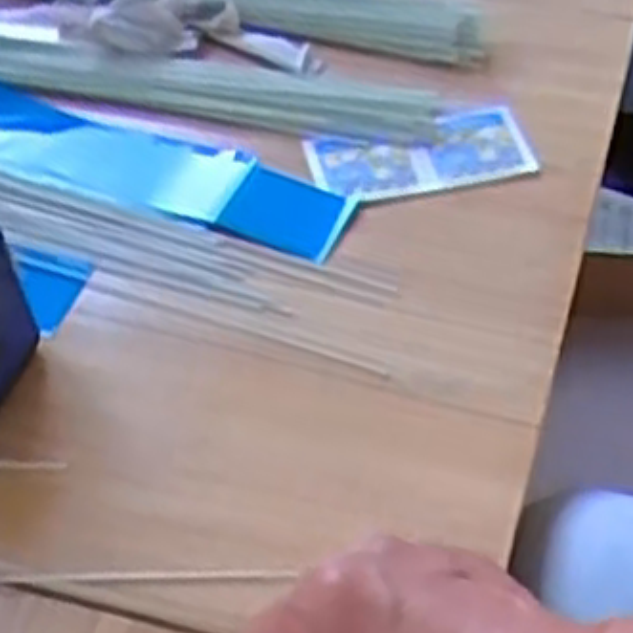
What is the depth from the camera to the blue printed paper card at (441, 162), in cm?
61.2
